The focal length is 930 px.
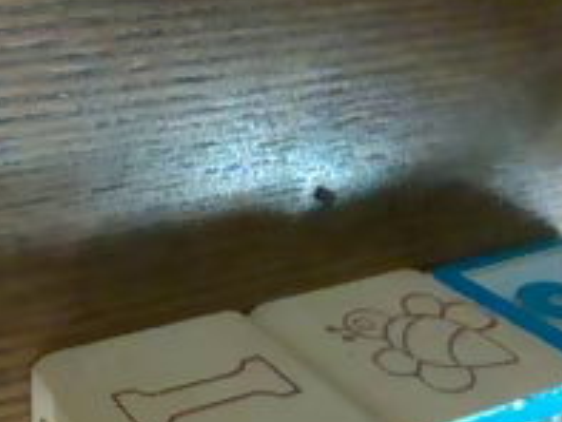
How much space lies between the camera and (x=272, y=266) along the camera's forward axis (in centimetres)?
12.6

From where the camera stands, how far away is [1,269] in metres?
0.10

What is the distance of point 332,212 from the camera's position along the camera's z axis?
0.13 metres

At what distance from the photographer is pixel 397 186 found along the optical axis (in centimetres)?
13.4

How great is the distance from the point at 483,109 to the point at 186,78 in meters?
0.05

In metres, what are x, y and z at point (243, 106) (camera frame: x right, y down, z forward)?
(-0.005, -0.013, 0.114)

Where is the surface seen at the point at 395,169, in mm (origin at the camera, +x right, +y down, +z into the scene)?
(15, -6, 133)

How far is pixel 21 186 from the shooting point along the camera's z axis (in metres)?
0.10

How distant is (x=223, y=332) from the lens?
11.8 cm

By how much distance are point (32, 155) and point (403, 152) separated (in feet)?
0.18

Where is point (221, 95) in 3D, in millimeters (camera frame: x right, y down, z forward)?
(-7, -14, 112)

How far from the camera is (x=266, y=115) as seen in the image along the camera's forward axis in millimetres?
117

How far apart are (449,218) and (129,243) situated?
0.05 m

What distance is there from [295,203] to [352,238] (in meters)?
0.01

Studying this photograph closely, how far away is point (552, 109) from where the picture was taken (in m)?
0.15

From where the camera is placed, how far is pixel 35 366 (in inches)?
4.26

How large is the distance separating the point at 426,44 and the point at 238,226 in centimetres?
3.5
